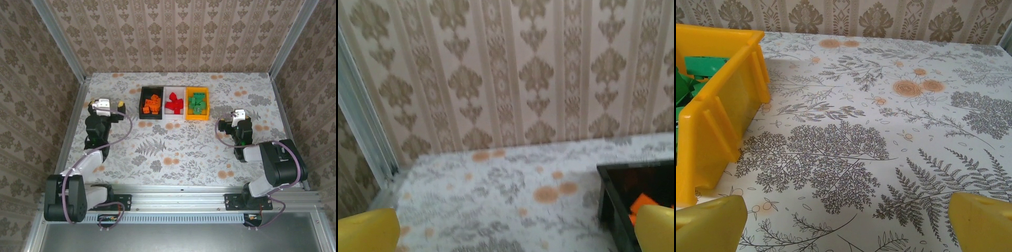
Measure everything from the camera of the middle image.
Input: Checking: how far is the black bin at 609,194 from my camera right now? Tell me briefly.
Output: The black bin at 609,194 is at a depth of 11.1 in.
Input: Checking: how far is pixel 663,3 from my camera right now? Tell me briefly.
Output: Pixel 663,3 is at a depth of 16.2 in.
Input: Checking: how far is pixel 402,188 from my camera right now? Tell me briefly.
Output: Pixel 402,188 is at a depth of 18.3 in.
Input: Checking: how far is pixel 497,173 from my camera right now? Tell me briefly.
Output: Pixel 497,173 is at a depth of 18.4 in.
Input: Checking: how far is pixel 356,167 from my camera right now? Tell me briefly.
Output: Pixel 356,167 is at a depth of 18.9 in.
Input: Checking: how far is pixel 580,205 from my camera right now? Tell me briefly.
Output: Pixel 580,205 is at a depth of 14.6 in.
